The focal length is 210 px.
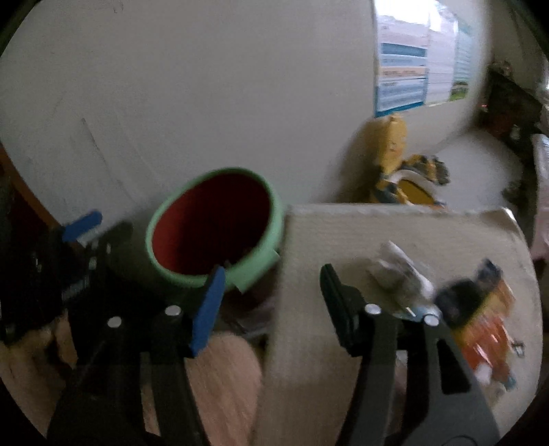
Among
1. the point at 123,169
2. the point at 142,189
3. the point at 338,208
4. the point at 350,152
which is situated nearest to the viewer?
the point at 338,208

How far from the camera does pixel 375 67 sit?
1.576 feet

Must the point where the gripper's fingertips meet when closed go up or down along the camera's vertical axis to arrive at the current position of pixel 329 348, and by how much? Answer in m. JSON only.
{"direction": "down", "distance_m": 0.118}

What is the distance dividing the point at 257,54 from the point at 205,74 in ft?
0.391

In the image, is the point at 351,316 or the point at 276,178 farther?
the point at 276,178

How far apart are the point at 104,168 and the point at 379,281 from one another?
0.560m

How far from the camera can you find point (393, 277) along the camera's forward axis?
20.8 centimetres

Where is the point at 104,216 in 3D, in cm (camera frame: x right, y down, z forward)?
(-44.3, 0.4, 42.5)

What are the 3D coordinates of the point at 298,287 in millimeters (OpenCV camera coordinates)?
(33, 93, 261)

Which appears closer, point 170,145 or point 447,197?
point 170,145

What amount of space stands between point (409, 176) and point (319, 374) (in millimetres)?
836

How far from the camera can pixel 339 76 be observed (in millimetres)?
466

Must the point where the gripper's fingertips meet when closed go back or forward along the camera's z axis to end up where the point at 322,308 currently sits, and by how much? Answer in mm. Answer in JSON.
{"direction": "forward", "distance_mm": 108}

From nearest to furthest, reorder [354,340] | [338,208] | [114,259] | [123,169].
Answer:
[354,340] < [338,208] < [123,169] < [114,259]

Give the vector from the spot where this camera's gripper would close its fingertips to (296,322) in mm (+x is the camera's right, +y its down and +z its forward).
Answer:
(28, 93, 102)

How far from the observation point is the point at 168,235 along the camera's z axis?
1.292 ft

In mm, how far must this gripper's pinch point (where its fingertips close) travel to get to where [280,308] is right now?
142

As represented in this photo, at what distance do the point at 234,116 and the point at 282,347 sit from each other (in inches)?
17.76

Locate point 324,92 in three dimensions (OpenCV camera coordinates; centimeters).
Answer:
(14.0, -33.1, 48.5)

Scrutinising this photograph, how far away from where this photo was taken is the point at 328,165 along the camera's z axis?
2.252 ft

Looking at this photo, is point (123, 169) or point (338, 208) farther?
point (123, 169)

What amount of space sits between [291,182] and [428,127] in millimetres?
860

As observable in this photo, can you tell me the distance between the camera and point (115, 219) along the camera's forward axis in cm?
44.8

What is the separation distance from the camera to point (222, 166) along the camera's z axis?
1.679ft

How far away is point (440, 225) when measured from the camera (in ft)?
0.889

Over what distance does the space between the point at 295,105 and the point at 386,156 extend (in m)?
0.392

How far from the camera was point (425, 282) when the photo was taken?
0.192 m
